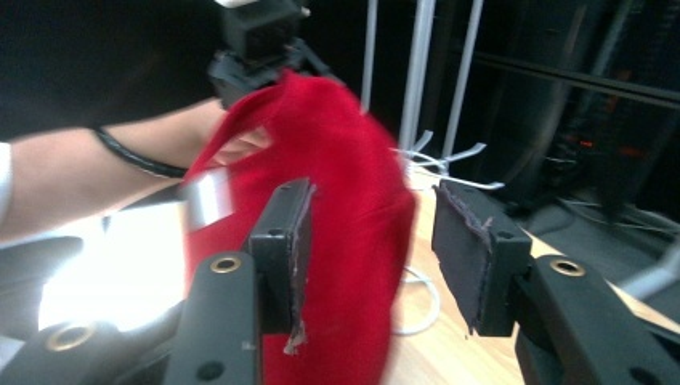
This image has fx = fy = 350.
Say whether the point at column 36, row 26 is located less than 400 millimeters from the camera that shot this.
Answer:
nope
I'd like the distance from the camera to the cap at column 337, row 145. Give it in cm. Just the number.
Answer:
17.4
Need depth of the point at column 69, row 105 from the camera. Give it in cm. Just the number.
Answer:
64.2
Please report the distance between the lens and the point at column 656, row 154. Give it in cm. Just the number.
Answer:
134.8
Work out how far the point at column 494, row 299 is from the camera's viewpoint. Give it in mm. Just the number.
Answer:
76
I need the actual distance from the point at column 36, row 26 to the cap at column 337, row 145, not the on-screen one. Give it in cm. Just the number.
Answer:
67.9
